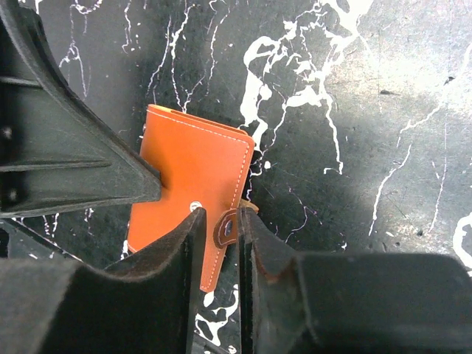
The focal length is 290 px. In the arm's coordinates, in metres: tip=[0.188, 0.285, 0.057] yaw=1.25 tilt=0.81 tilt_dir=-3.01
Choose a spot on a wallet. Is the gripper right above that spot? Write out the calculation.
Wallet: pixel (202, 156)
Where the gripper would land: (238, 202)
Offset right in the picture ≈ -0.022 m
Offset up in the picture ≈ 0.026 m
Picture right, in the arm's axes = (cos(yaw), sin(yaw)) = (cos(1.25), sin(1.25)) = (0.315, 0.949)
Picture up, in the arm's axes = (-sin(yaw), cos(yaw)) = (-0.949, 0.315)
Move = offset right × picture right + offset up × picture up = -0.022 × (0.315, 0.949) + 0.026 × (-0.949, 0.315) = (-0.032, -0.013) m
Goal = tip + move = (0.188, 0.285) + (-0.032, -0.013) = (0.156, 0.272) m
Distance to move = √((-0.032)² + (-0.013)²) = 0.035 m
Lined up (within 0.02 m)? 0.035 ≥ 0.02, so no
